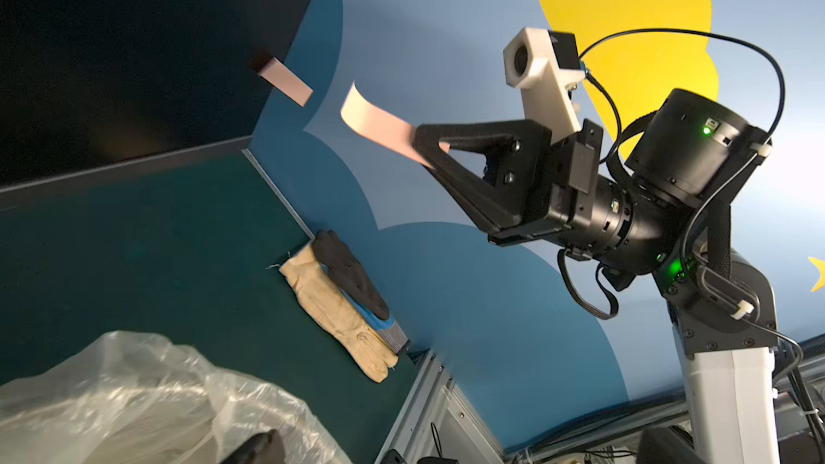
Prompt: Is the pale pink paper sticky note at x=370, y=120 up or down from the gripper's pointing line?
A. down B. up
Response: B. up

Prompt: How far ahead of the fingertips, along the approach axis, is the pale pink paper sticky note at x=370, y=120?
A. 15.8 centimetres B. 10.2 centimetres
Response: A. 15.8 centimetres

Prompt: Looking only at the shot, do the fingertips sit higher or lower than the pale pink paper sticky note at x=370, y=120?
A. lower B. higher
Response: A. lower

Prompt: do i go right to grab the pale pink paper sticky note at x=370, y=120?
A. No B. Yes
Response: A. No

